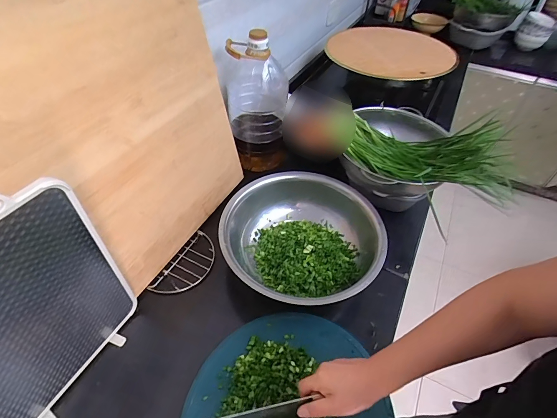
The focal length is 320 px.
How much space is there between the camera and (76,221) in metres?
0.432

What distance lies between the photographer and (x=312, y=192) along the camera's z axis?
79.8 centimetres

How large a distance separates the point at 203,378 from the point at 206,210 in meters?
0.374

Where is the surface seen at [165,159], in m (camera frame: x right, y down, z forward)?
(-0.228, -0.099, 0.645)

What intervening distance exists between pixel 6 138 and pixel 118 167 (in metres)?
0.167

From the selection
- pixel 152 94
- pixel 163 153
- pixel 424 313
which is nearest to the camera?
pixel 152 94

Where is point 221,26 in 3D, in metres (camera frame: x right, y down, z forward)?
(-0.137, -0.440, 0.773)

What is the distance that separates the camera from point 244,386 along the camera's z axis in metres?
0.531

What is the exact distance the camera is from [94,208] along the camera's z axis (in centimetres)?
52.6

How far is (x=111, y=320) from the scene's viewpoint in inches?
23.35

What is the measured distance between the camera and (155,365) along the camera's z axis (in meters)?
0.589

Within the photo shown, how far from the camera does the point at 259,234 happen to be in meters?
0.778

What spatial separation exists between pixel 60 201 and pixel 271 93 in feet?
1.879

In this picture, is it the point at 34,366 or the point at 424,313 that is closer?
the point at 34,366

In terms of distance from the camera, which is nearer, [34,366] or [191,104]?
[34,366]

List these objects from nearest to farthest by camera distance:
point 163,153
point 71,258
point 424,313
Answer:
point 71,258
point 163,153
point 424,313

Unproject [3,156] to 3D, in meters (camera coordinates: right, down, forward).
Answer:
(-0.343, -0.066, 0.400)

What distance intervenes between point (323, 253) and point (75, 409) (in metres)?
0.518

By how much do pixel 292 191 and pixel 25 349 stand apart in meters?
0.571

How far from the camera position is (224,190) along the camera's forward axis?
82.5 centimetres

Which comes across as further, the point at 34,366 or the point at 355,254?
the point at 355,254

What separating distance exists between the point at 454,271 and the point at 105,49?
170.7cm

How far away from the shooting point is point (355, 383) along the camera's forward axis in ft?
1.384
